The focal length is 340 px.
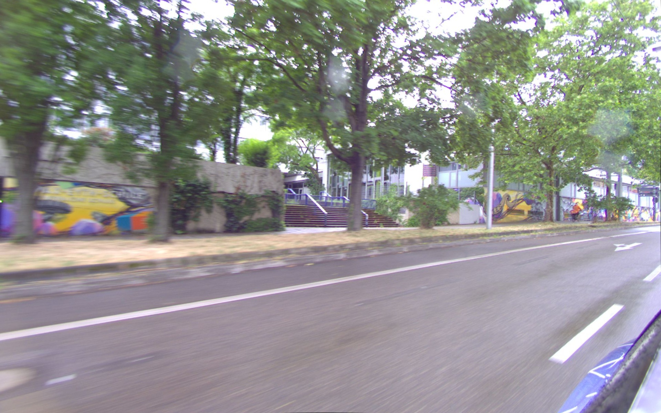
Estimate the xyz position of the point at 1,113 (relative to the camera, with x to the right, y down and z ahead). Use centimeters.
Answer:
(-757, -199, 796)

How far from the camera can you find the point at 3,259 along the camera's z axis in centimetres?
650

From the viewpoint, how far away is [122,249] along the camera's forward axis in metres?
8.66

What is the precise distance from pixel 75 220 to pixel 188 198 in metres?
4.61

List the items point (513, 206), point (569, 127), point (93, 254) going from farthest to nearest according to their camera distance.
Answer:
point (513, 206) → point (569, 127) → point (93, 254)

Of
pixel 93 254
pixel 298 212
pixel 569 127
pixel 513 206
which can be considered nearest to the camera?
pixel 93 254

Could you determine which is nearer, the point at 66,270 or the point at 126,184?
the point at 66,270

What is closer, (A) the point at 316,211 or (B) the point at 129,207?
(B) the point at 129,207

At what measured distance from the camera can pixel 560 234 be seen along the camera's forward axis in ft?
63.1

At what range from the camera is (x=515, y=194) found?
104ft

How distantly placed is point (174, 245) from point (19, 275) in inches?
138

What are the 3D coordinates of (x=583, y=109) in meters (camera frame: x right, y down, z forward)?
(12.79, -4.45, 17.00)

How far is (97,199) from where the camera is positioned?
1492 centimetres

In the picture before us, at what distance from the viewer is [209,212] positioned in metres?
17.4

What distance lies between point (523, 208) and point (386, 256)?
28161 millimetres

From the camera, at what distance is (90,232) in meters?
14.8

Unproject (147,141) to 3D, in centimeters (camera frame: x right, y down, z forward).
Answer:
(-445, -145, 852)

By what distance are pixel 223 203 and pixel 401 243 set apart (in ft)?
32.3

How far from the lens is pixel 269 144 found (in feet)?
69.8

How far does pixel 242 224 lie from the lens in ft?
59.6

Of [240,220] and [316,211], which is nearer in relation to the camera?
[240,220]

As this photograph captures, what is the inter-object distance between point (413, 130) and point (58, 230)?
15519 mm

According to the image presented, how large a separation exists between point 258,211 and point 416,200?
27.7 feet
